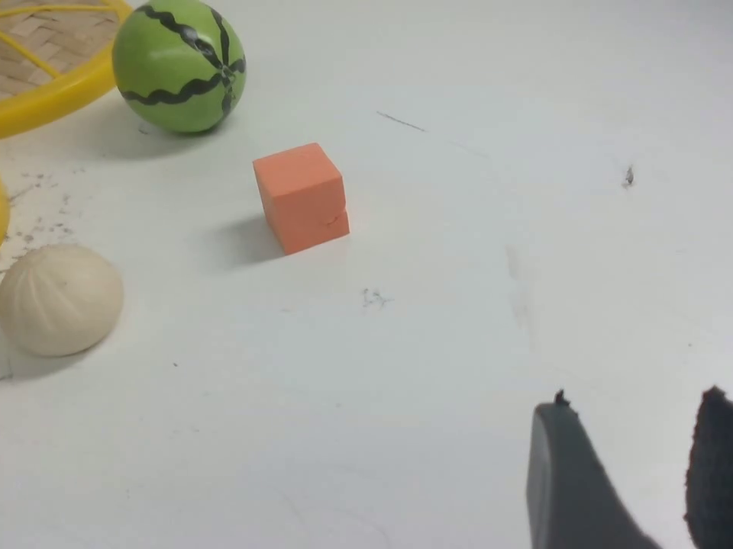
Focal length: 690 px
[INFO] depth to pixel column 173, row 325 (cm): 31.3
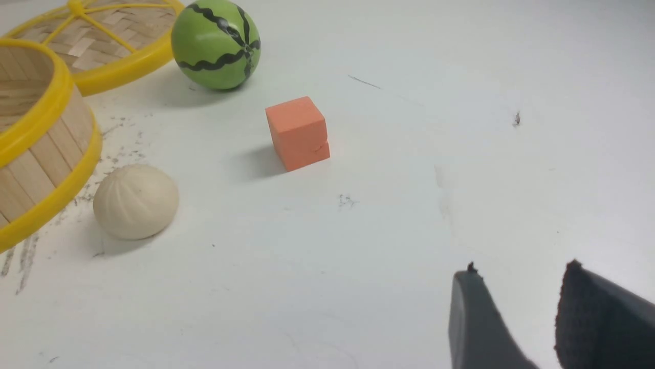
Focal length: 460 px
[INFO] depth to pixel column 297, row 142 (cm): 32.7
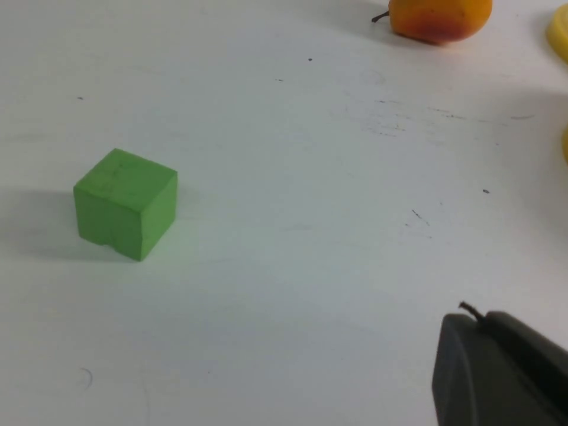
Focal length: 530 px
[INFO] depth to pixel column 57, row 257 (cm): 24.9
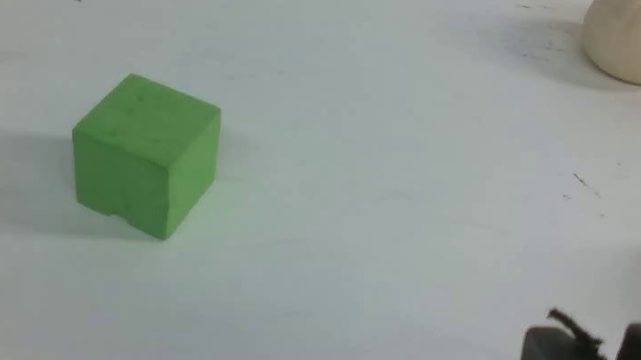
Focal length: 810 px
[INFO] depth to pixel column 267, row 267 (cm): 26.2
